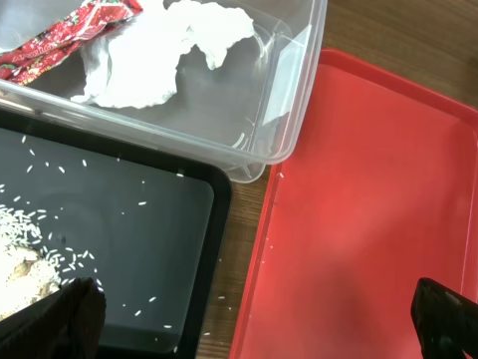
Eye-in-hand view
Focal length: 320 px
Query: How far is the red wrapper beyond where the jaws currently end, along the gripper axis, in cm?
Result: 20.8 cm.
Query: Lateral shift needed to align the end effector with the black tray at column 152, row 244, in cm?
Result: 9.9 cm to the left.
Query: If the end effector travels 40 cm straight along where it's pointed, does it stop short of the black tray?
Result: No.
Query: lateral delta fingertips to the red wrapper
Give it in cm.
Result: 19.7 cm to the left.
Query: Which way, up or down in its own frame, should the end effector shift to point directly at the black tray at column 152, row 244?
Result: Down.
